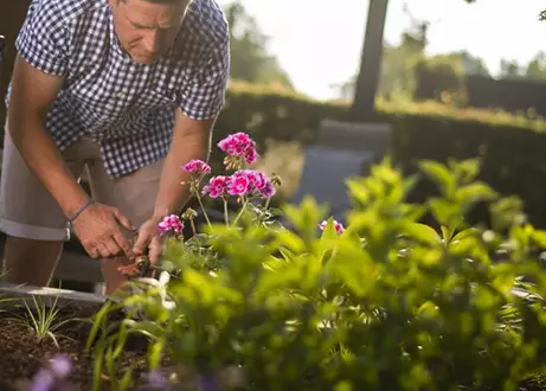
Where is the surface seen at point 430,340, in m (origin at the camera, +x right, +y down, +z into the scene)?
(0.33, 0.31, 2.24)

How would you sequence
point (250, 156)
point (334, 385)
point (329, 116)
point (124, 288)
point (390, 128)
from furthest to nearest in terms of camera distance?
point (329, 116)
point (390, 128)
point (250, 156)
point (124, 288)
point (334, 385)

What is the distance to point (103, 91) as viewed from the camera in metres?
3.58

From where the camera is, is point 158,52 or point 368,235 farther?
point 158,52

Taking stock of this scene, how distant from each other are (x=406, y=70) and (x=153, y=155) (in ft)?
178

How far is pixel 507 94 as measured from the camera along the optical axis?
44.3 metres

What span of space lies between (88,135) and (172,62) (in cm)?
57

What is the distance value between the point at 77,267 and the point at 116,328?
11.1 feet

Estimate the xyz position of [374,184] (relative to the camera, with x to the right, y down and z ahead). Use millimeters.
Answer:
(188, -22, 1929)

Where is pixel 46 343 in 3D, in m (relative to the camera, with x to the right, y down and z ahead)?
(-0.54, 0.35, 2.43)

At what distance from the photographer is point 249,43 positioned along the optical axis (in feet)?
257

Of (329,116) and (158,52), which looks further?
(329,116)

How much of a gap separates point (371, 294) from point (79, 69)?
6.47 ft

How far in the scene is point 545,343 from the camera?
6.30 feet

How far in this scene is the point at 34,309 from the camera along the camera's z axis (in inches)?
105

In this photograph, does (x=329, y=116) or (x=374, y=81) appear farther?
(x=329, y=116)

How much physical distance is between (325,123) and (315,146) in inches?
8.4

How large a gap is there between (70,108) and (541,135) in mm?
9209

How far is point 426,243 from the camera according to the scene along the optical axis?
231 centimetres

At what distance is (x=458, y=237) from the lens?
2457 millimetres

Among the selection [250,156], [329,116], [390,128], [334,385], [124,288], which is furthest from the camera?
[329,116]

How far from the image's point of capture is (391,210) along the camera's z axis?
188 centimetres

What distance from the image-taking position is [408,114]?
12280 mm
